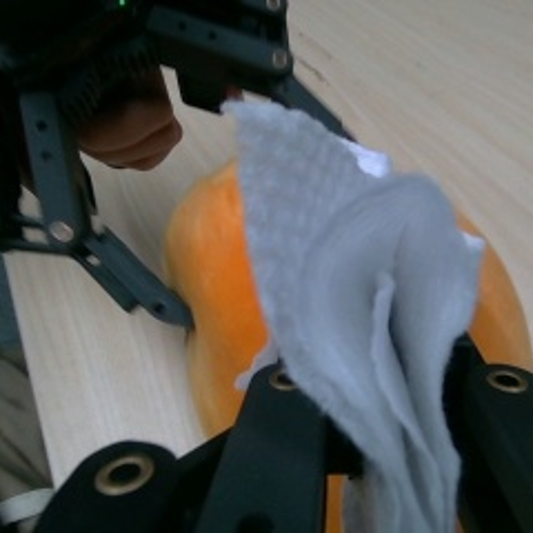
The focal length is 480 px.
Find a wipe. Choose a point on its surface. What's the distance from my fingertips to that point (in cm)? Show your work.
Where the fingertips would meet: pixel (359, 294), depth: about 11.2 cm
Wipe: pixel (365, 260), depth: about 7.7 cm
Forward = object depth - fingertip depth = 7.7 - 11.2 = -3.5 cm
Right of the fingertips: about -0.2 cm
Down from the fingertips: about -0.7 cm
Total distance = sqrt(forward^2 + right^2 + down^2) = sqrt((-3.5)^2 + (-0.2)^2 + (-0.7)^2) = 3.6 cm
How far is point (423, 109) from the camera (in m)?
0.369
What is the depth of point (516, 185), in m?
0.311
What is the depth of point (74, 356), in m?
0.244
